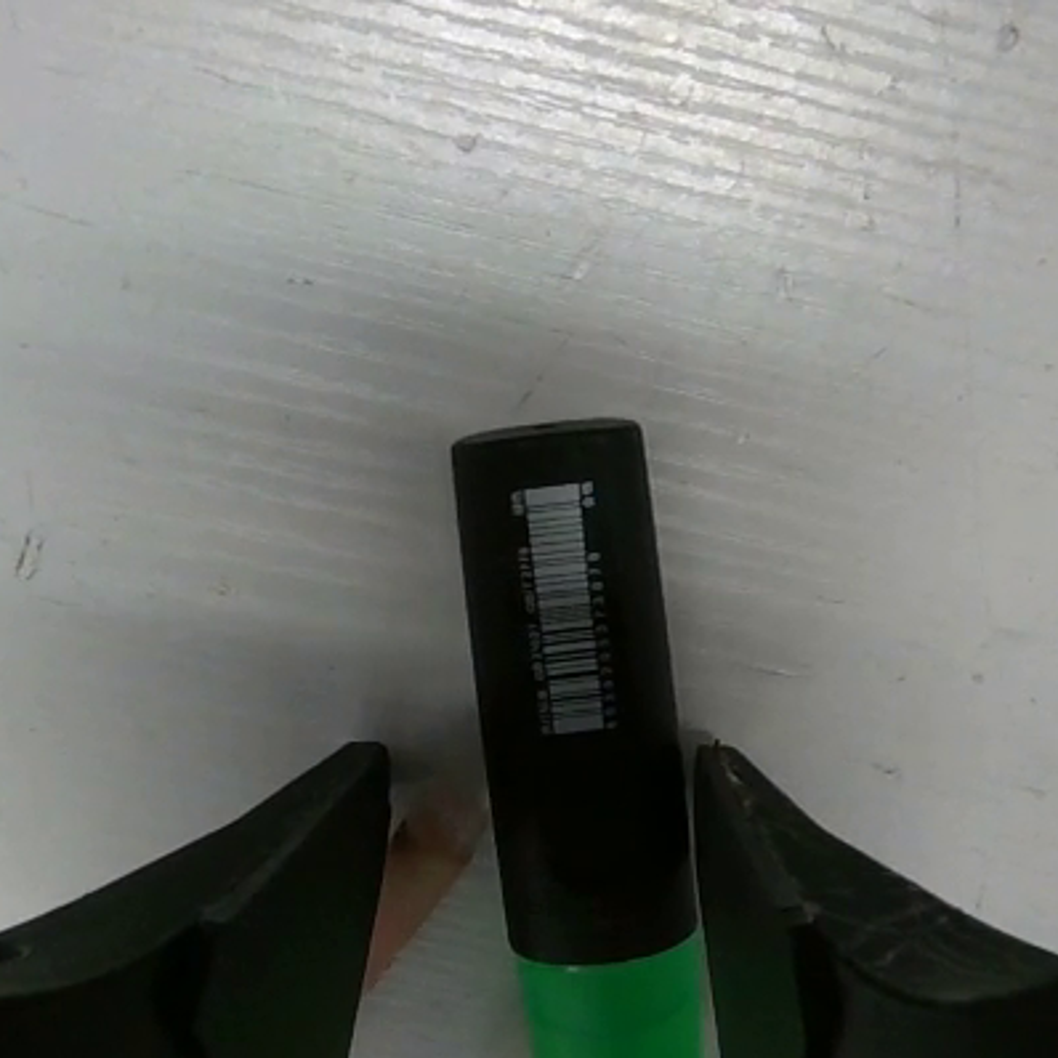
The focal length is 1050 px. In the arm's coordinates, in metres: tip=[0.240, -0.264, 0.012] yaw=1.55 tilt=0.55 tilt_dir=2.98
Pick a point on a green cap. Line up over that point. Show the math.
Green cap: at (615, 1040)
Going straight down, the gripper lands at: (535, 765)
Error right in the picture ≈ 0.009 m
Error up in the picture ≈ -0.027 m
Picture right, in the arm's axes = (cos(yaw), sin(yaw)) = (cos(1.55), sin(1.55)) = (0.021, 1.000)
Picture up, in the arm's axes = (-sin(yaw), cos(yaw)) = (-1.000, 0.021)
Move = error right · picture right + error up · picture up = 0.009 · (0.021, 1.000) + (-0.027) · (-1.000, 0.021) = (0.027, 0.008) m
Target = tip + move = (0.240, -0.264) + (0.027, 0.008) = (0.267, -0.256) m
Length of the move = √(0.027² + 0.008²) = 0.028 m
Already lined up (within 0.02 m)? 0.028 ≥ 0.02, so no
